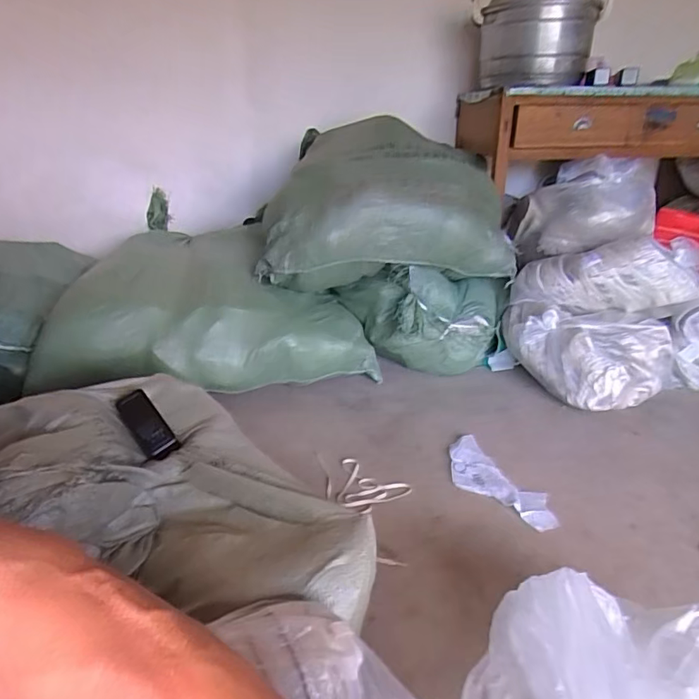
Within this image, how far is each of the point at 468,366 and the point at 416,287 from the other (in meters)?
0.298

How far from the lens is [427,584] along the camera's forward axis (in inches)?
33.67

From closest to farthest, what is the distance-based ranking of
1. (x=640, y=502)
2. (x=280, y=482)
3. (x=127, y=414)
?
(x=280, y=482)
(x=127, y=414)
(x=640, y=502)

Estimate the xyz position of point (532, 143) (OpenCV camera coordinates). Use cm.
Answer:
(60.0, -67.7, 164.4)

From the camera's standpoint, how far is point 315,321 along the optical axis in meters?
1.434

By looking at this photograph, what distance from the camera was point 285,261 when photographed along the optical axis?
1426 millimetres

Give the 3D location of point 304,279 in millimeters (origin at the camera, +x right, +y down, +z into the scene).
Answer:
(-129, -203, 1455)

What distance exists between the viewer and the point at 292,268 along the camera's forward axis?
143.1cm

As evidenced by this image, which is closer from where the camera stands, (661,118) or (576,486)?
(576,486)

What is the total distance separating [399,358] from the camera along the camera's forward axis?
1.607 meters

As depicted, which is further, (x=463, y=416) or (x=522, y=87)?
(x=522, y=87)

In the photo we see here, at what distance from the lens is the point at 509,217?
1.926 meters

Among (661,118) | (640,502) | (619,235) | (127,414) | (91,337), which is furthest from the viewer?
(661,118)

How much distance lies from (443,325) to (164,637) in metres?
1.316

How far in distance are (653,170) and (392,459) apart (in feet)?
5.738

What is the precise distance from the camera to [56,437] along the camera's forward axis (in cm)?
77.2

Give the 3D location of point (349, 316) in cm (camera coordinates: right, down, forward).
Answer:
(-0.1, -9.9, 152.8)

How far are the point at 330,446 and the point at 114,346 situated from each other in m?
0.597

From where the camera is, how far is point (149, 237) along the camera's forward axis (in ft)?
6.080

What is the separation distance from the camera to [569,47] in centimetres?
154.3

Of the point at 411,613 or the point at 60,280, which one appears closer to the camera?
the point at 411,613

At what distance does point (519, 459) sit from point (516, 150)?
1051 millimetres

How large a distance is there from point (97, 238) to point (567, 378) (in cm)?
199.2
